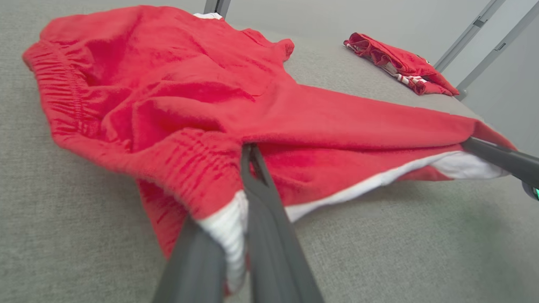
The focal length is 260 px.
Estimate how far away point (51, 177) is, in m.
0.15
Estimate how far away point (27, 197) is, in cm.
13.8
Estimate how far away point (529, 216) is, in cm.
30.4
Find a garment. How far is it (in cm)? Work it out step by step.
Pixel: (402, 64)
Endpoints: (354, 33), (450, 95)
Size in the image = √((450 - 354)² + (95 - 33)²) = 114 px
Physical size ≈ 21.9 cm
Depth = focal length × physical size / size in the image = 260 × 21.9 / 114 = 49.9 cm
